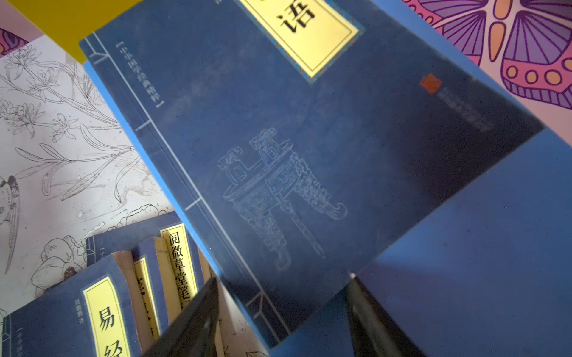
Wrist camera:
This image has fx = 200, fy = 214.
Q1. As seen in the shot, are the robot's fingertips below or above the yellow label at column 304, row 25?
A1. below

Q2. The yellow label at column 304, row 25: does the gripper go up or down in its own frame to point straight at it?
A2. up

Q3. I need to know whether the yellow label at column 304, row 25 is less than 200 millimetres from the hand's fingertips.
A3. yes

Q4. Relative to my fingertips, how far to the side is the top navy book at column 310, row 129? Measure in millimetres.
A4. right 16

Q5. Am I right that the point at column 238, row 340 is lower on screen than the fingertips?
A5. yes

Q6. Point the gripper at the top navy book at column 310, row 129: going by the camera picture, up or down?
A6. up

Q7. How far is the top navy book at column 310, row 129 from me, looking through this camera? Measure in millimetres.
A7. 99

